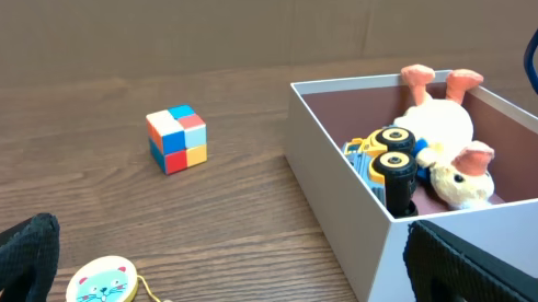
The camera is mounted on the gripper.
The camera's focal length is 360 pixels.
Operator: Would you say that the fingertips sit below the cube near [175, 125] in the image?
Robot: Yes.
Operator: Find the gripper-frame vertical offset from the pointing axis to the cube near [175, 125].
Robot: Move the gripper 109 millimeters down.
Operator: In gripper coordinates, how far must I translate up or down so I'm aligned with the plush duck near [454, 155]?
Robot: Move the gripper 117 millimeters down.
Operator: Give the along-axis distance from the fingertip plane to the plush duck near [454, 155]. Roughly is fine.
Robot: 209 millimeters ahead.
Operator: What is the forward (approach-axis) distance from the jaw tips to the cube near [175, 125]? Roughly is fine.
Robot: Around 253 millimeters to go.
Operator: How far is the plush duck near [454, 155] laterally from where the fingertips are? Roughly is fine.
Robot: It's 208 millimeters to the right.
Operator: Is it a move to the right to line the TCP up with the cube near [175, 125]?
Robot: No.
